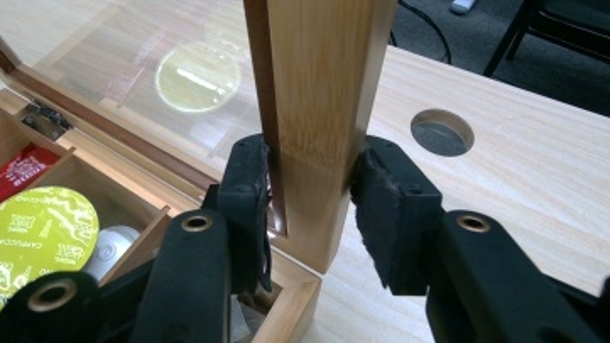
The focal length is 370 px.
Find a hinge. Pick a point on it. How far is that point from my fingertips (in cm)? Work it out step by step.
Where the fingertips would meet: pixel (309, 161), depth ~ 11.2 cm
Hinge: pixel (43, 119), depth ~ 21.6 cm
Forward = object depth - fingertip depth = 21.6 - 11.2 = 10.4 cm
Right of the fingertips ~ -14.9 cm
Down from the fingertips ~ -1.9 cm
Total distance = sqrt(forward**2 + right**2 + down**2) = sqrt(10.4**2 + (-14.9)**2 + (-1.9)**2) = 18.3 cm
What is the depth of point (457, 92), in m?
0.326
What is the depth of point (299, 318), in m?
0.147
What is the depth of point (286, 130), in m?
0.084
